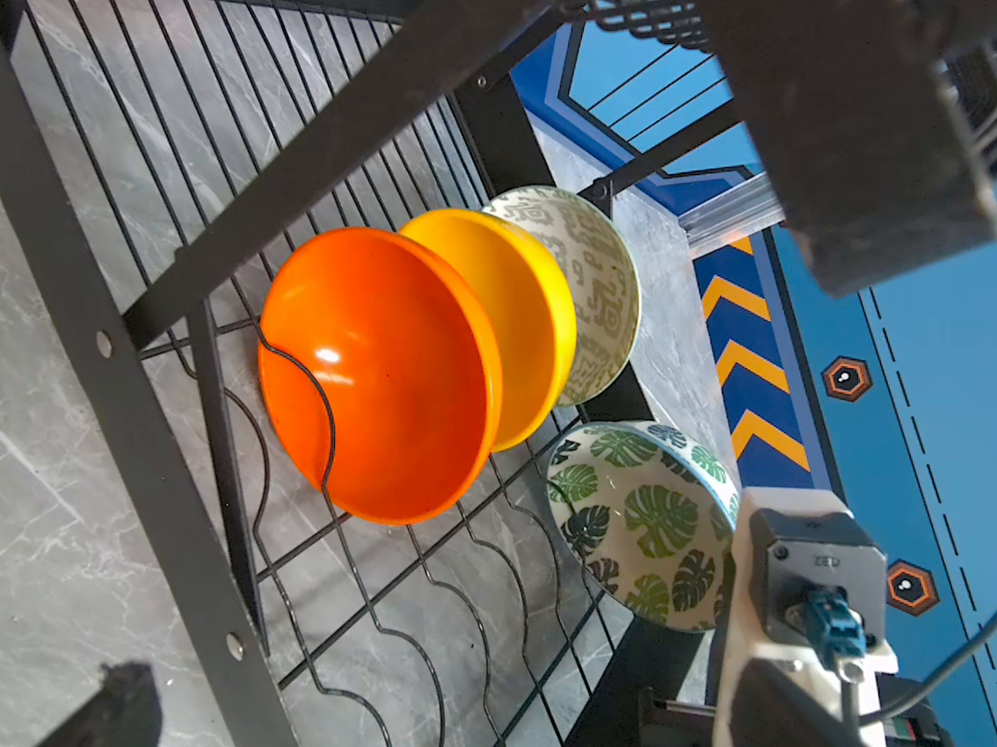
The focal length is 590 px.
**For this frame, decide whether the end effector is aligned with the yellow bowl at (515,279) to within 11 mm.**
No.

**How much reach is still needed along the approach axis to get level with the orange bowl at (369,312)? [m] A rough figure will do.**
0.17 m.

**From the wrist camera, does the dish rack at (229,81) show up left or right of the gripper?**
Left.

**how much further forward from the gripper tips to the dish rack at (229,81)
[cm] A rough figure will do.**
27 cm.

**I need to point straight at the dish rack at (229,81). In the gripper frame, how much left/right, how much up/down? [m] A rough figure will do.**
Left: 0.12 m, then up: 0.07 m.

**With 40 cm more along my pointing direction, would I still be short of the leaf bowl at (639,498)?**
No.

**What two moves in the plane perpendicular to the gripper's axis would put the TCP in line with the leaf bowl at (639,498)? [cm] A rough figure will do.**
Right: 11 cm, then down: 14 cm.

